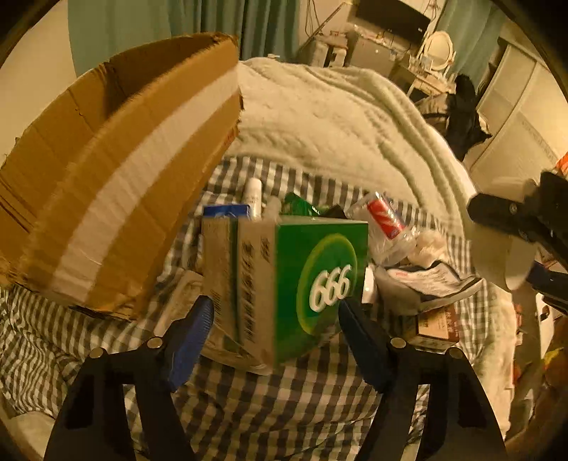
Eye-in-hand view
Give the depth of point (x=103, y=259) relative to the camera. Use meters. 0.100 m
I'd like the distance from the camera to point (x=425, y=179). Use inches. 13.1 in
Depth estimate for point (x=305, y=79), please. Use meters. 0.448 m
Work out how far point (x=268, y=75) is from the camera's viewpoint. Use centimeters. 44.9 cm
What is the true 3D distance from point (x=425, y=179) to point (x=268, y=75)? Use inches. 17.9 in
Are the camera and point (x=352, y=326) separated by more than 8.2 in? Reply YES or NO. NO
